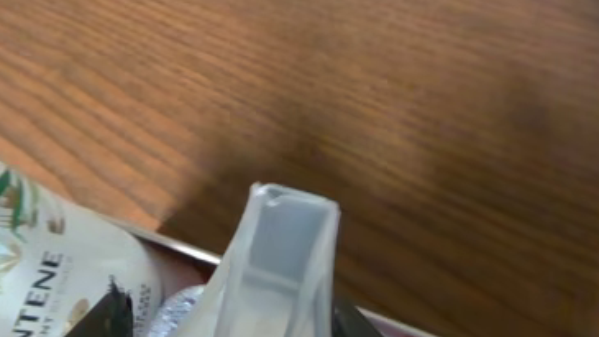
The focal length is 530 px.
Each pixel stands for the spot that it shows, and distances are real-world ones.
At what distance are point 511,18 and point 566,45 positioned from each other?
28 mm

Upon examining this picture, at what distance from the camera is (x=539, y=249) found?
246 millimetres

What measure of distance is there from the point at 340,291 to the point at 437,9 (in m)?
0.149

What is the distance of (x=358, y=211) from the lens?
0.850ft

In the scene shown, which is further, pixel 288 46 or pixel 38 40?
pixel 38 40

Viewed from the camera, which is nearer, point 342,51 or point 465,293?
point 465,293

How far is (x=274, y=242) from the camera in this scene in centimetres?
10.8

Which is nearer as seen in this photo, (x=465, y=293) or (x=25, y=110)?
(x=465, y=293)

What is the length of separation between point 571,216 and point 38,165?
10.53 inches

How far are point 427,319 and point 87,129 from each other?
19.9 centimetres

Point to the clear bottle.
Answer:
(255,314)

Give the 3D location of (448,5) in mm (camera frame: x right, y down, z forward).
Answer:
(74, -83, 278)

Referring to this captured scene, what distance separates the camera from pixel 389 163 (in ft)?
0.862

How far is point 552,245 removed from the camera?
24.6 centimetres

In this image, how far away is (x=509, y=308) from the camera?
0.242 metres

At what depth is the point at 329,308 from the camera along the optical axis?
0.298 ft

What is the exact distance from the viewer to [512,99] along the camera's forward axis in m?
0.263

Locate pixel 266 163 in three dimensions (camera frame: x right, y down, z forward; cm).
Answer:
(-1.7, -0.3, 27.0)
